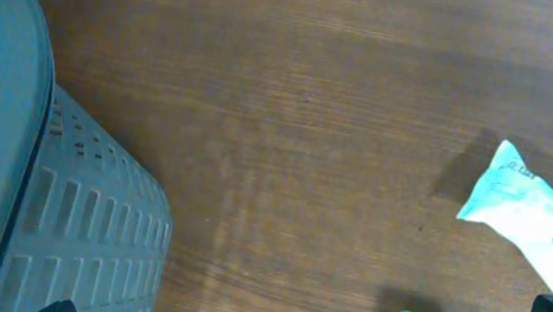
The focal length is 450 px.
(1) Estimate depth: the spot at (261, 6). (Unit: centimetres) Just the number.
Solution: 48.4
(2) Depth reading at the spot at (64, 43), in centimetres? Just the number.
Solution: 50.7
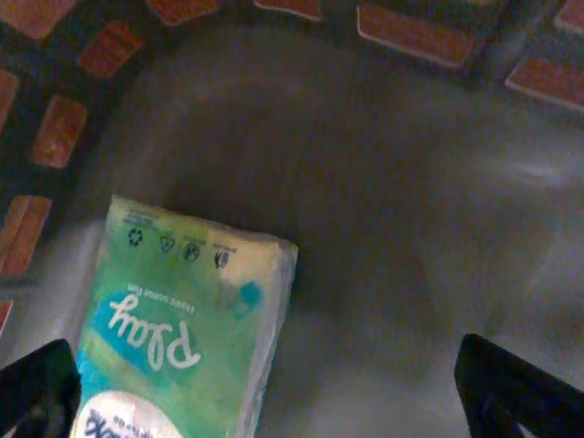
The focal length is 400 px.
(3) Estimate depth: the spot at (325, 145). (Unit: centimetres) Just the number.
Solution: 12.0
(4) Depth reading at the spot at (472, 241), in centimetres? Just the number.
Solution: 10.9
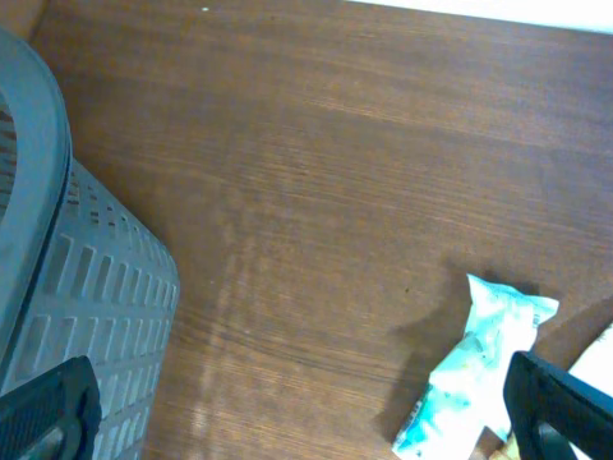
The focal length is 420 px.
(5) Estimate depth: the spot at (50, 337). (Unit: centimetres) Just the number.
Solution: 19.3
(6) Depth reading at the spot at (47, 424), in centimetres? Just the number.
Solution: 7.7
